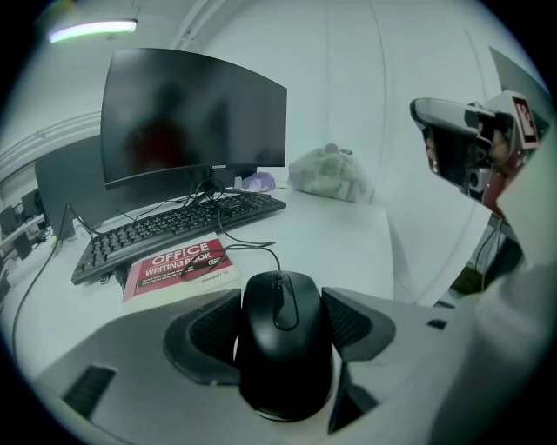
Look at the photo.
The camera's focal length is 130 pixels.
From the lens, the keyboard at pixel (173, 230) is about 0.17 metres away.
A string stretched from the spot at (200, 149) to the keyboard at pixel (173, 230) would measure 0.26 metres.
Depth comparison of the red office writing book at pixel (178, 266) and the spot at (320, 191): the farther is the spot at (320, 191).
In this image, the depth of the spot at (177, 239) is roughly 0.17 metres.
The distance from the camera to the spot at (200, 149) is 0.31 metres.
